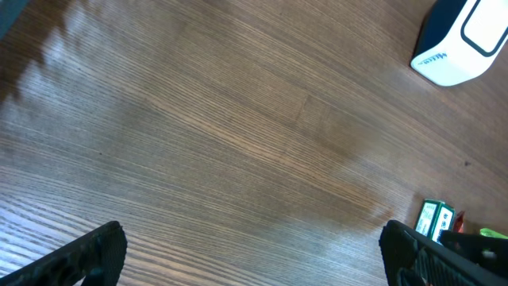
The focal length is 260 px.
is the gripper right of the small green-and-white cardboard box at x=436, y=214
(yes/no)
No.
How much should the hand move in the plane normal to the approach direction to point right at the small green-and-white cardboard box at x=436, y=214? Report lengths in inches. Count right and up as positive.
10.0, -6.9
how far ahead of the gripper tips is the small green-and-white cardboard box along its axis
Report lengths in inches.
8.2
